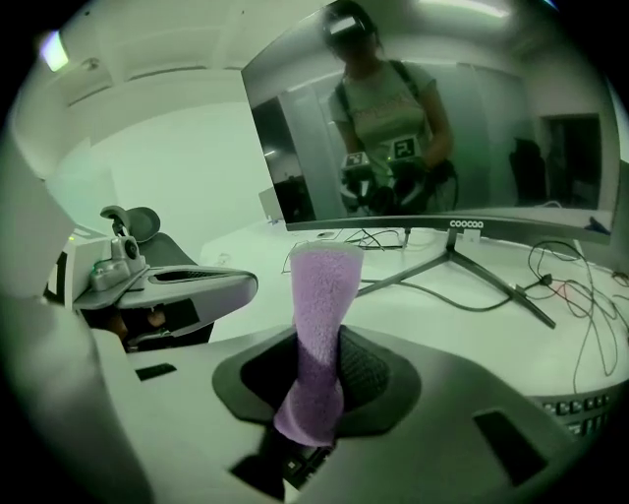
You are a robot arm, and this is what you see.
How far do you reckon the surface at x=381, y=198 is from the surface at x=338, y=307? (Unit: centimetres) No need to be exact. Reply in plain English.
I get 16 cm.

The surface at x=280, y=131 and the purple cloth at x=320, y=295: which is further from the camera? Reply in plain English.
The surface at x=280, y=131, it's more distant.

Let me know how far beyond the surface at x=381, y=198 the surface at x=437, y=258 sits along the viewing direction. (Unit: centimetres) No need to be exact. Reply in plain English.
Depth difference is 3 cm.

